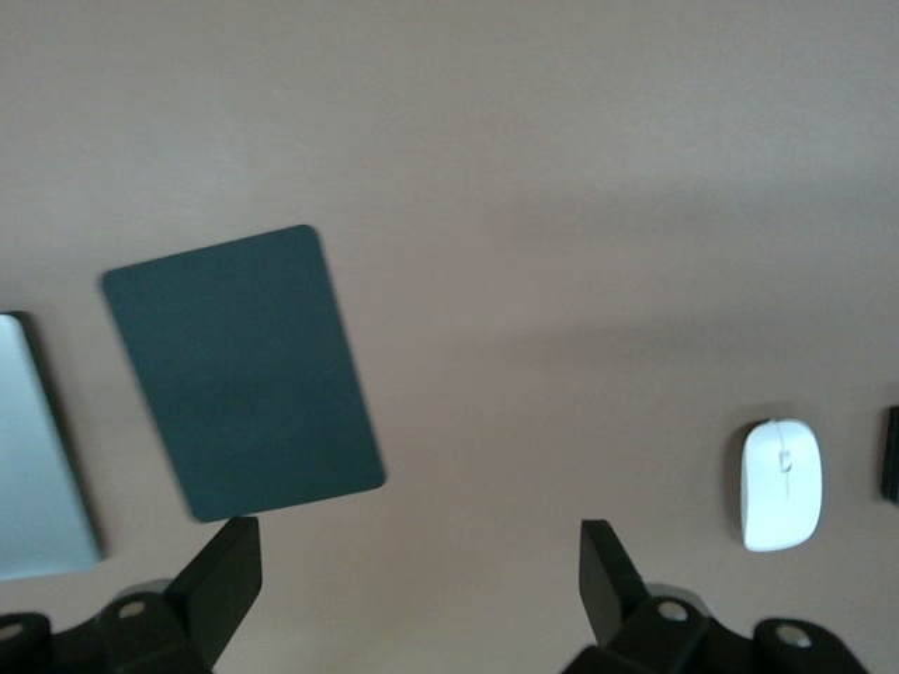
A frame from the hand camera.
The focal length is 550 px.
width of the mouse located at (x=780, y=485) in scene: 6.2 cm
